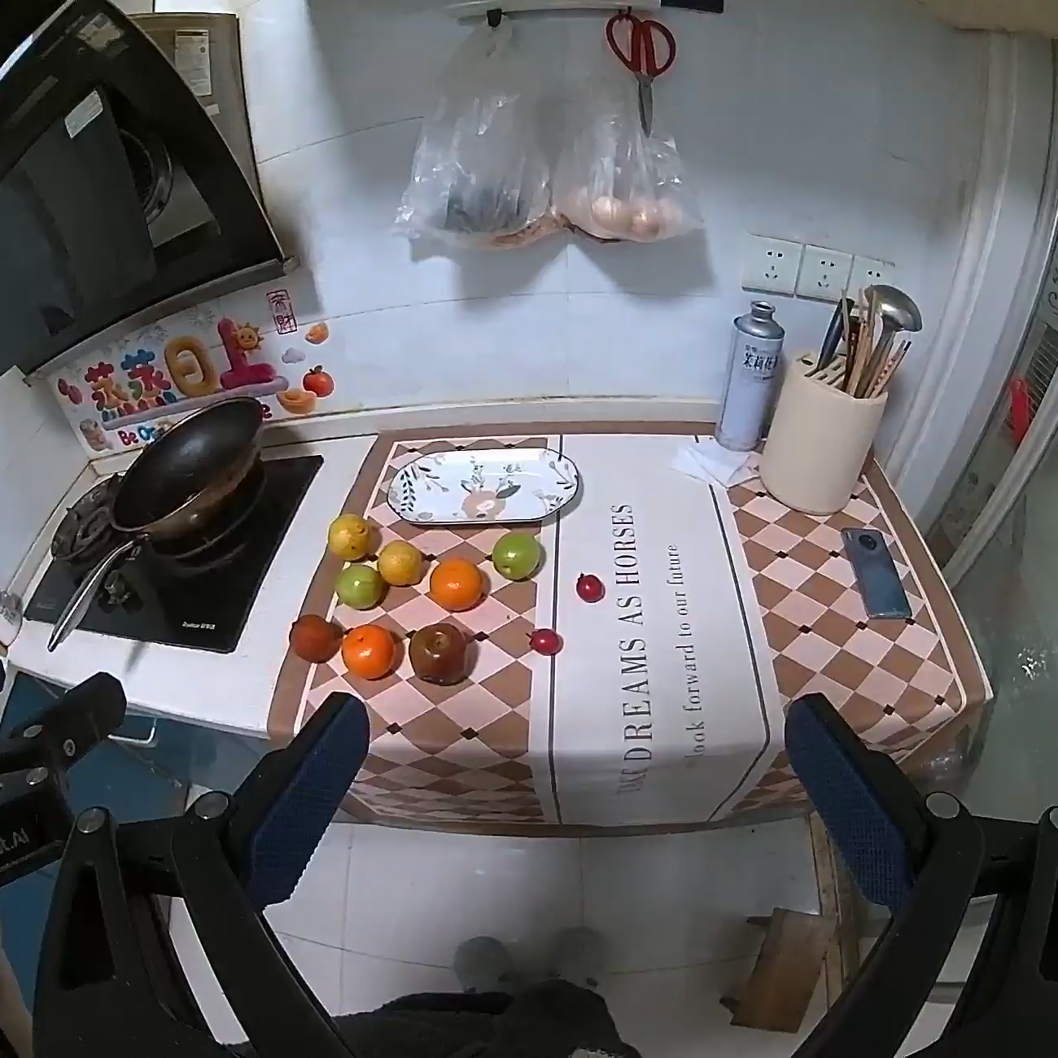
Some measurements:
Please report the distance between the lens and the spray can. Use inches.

25.3 inches

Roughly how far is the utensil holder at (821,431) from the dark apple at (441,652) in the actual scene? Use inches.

21.3 inches

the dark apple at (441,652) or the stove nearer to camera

The dark apple

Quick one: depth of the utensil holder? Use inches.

23.5 inches

